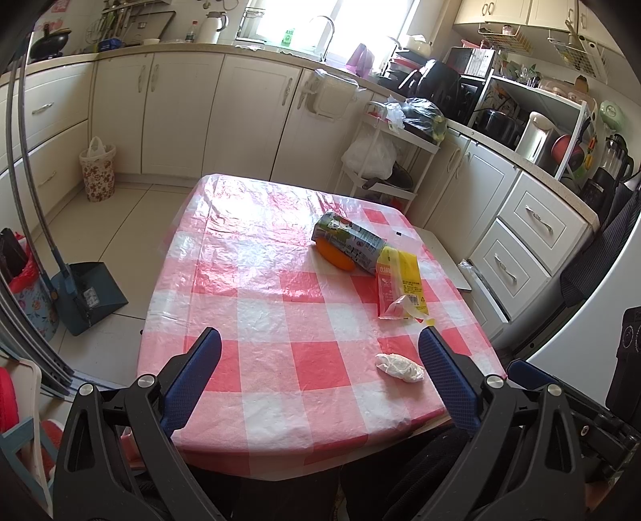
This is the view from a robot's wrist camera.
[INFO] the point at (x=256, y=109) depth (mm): 979
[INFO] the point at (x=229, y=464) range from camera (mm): 150
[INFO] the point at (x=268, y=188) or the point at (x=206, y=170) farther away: point at (x=206, y=170)
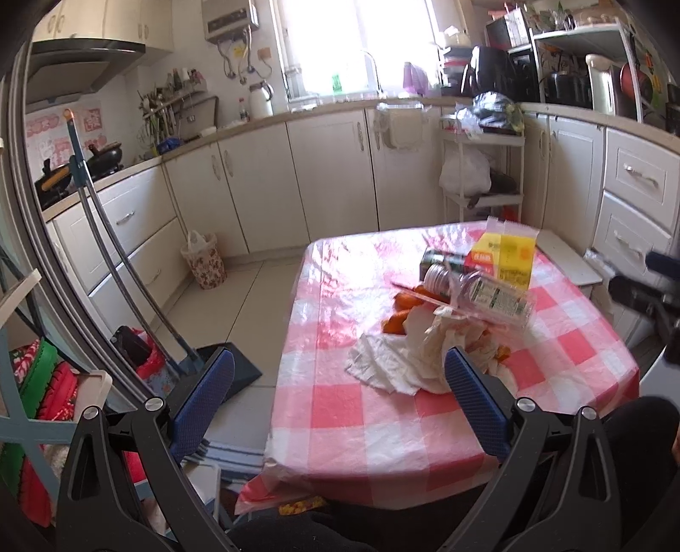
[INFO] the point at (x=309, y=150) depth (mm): 1140
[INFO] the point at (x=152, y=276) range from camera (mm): 1068
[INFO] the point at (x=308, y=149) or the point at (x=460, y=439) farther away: point at (x=308, y=149)
